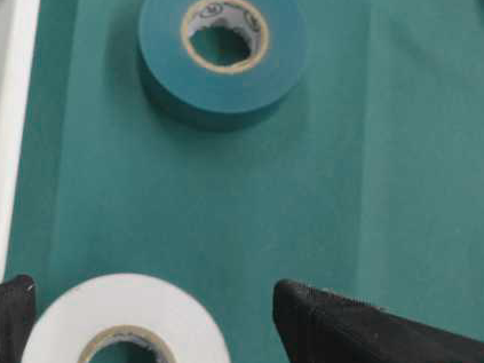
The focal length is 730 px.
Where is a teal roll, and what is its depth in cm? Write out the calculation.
Pixel: (211, 96)
Edge pixels: (140, 62), (304, 62)
Size in the image = 304 - 140 = 164 px
Real size ≈ 6.9 cm
Distance = focal length · real size / size in the image = 730 · 6.9 / 164 = 30.7 cm
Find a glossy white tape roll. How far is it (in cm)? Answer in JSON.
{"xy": [142, 309], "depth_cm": 26.6}
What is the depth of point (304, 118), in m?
0.316
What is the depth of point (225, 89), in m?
0.297
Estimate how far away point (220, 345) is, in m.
0.266
